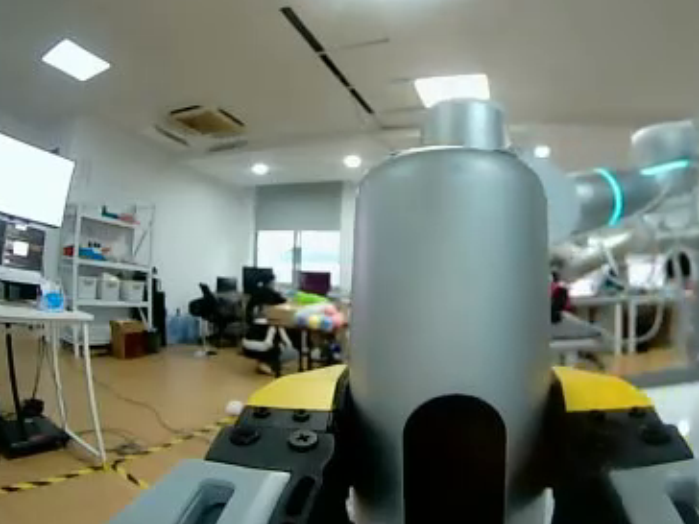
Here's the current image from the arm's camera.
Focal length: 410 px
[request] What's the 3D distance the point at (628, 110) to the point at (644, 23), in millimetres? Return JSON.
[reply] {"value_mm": 1418}
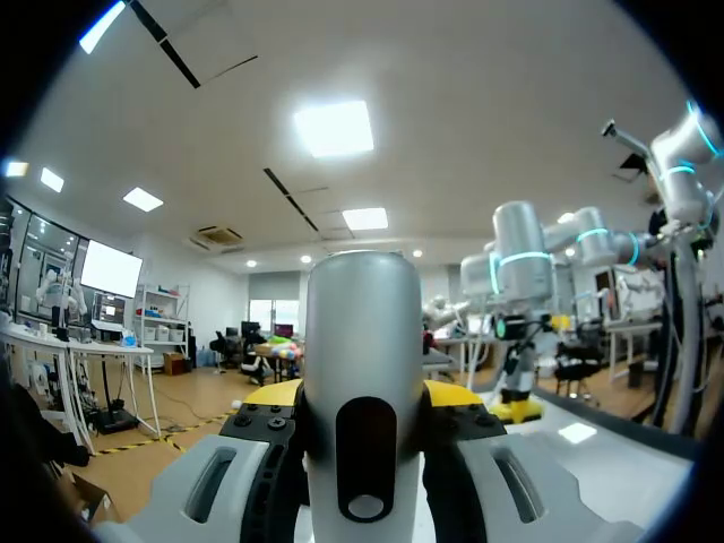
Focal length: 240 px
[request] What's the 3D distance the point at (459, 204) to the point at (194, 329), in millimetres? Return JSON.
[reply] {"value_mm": 5475}
